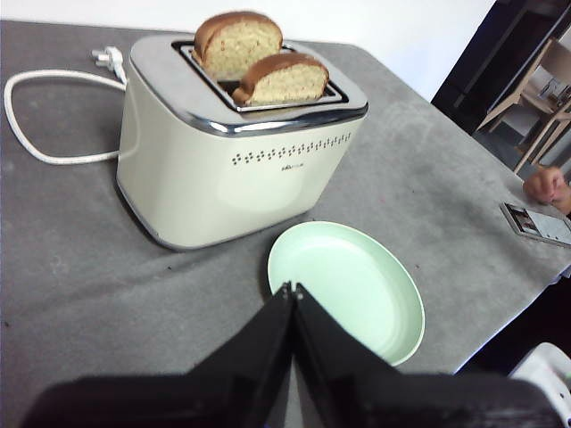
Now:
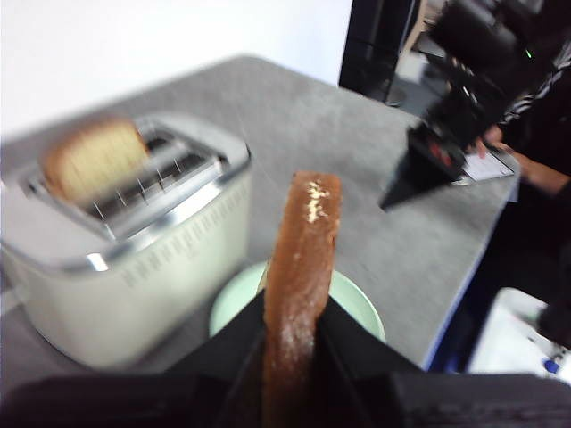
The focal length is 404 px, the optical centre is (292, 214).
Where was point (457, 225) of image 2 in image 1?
[515, 268]
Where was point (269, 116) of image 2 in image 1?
hidden
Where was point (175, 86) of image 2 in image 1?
hidden
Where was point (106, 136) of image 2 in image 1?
[258, 30]
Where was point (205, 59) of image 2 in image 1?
[321, 35]
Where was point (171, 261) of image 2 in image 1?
[271, 164]
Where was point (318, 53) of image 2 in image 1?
[417, 76]
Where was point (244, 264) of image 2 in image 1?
[308, 215]
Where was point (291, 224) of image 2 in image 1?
moved
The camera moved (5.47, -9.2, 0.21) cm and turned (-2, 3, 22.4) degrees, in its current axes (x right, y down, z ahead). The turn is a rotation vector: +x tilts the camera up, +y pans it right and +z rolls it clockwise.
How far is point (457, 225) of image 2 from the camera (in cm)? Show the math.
Same point in image 1: (515, 268)
Lens distortion: small
Corrected for the turn = (515, 268) rotated by (2, -3, -22.4) degrees = (489, 170)
Disparity in y = 170 - 225 = -55 px
Pixels from centre = 170 - 214 = -44 px
Depth = (focal length × move down - pixels from centre × move ahead) / disparity = (404 × (-9.2) - (-44) × 0.21) / (-55) = (-3716.8 - (-9.24)) / (-55) = -3707.56 / (-55) = 67.4 cm
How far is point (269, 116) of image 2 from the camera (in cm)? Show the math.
Same point in image 1: hidden, so can't triangulate
Depth ≈ 90.1 cm
